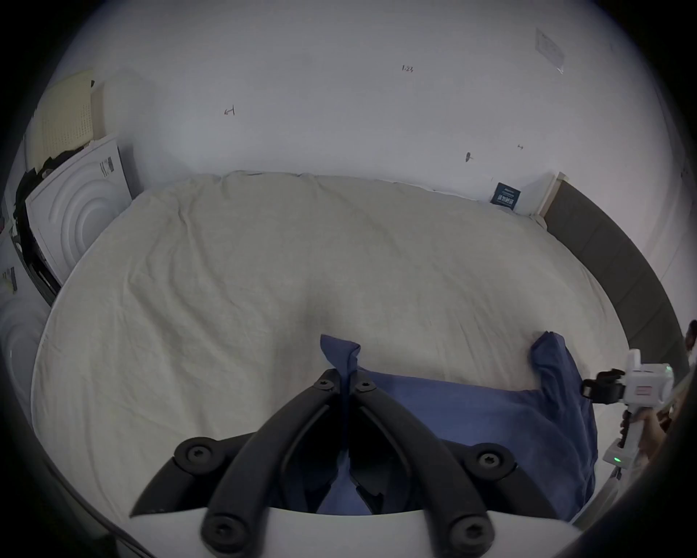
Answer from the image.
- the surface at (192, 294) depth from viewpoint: 27.5 cm
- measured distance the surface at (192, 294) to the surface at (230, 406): 19.3 cm
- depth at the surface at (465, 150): 66.7 cm
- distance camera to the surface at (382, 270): 36.9 cm
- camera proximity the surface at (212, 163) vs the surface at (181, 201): the surface at (181, 201)
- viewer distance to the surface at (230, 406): 18.5 cm
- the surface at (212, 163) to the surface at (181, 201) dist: 31.9 cm
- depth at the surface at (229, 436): 16.1 cm
